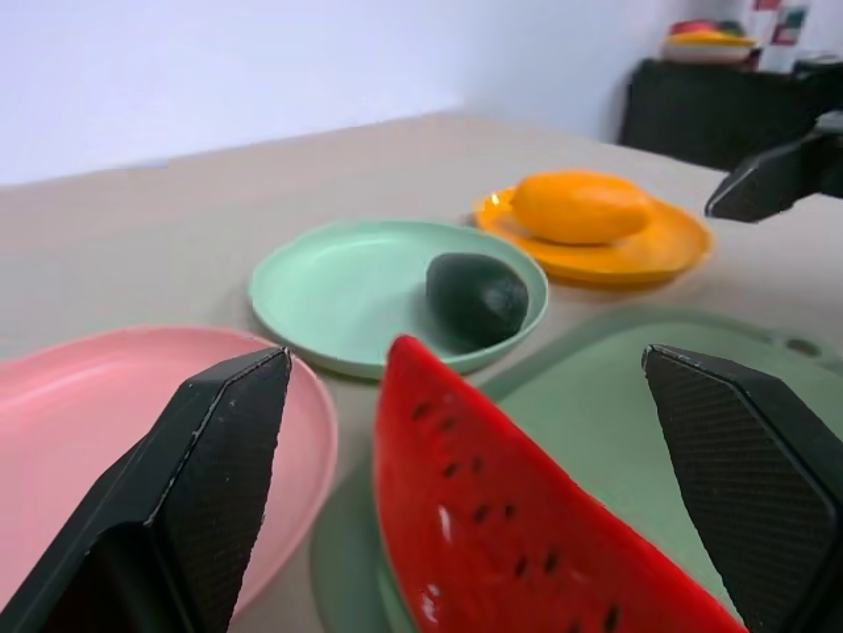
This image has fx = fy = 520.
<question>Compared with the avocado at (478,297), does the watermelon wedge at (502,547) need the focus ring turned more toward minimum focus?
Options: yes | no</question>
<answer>yes</answer>
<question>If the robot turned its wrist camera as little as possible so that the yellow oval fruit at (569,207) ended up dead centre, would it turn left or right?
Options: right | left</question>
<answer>right</answer>
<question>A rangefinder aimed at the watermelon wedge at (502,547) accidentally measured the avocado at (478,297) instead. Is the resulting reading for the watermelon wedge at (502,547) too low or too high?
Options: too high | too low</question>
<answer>too high</answer>
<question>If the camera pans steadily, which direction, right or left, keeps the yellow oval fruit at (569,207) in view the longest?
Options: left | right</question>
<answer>right</answer>
